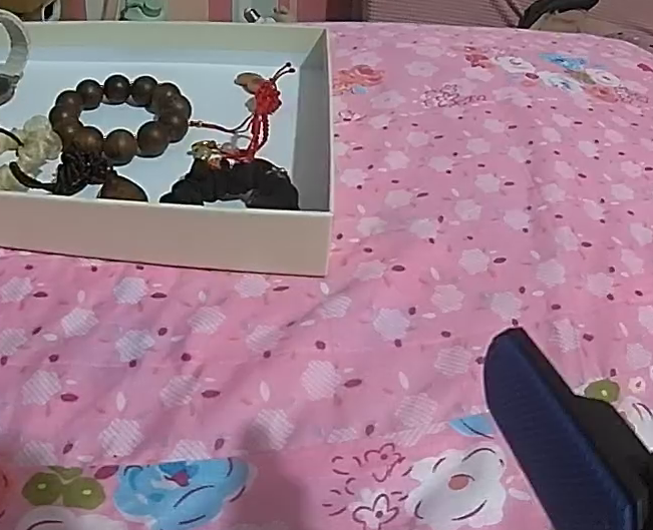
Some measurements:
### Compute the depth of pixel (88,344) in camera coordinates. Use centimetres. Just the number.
23.0

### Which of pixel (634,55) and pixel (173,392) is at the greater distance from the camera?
pixel (634,55)

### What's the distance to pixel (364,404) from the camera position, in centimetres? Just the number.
22.0

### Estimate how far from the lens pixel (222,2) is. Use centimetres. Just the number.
110.1

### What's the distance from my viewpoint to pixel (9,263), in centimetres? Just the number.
26.0

